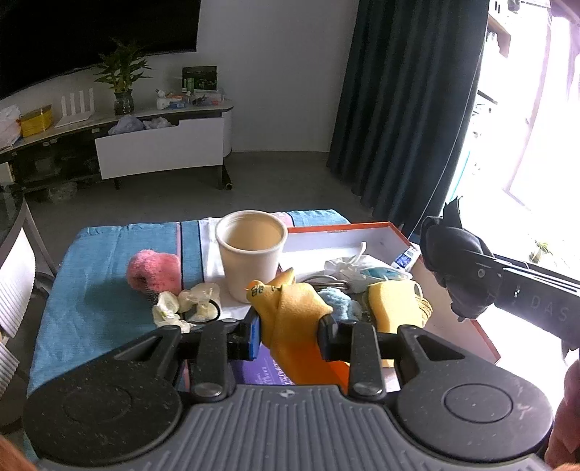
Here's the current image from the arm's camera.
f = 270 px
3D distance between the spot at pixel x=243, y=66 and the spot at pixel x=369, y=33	73.4 cm.
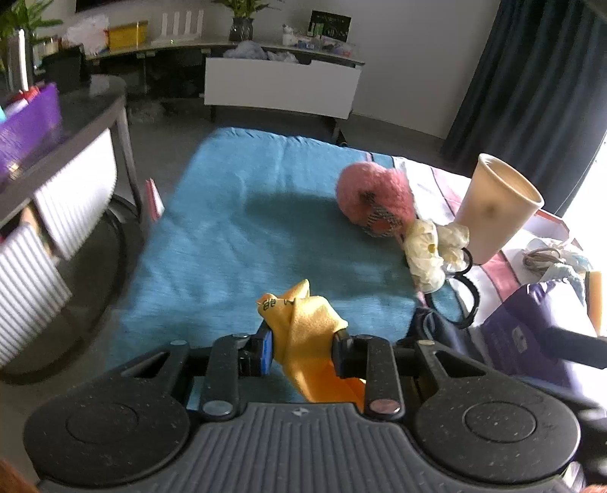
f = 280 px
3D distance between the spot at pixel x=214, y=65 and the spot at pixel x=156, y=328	105.4 cm.
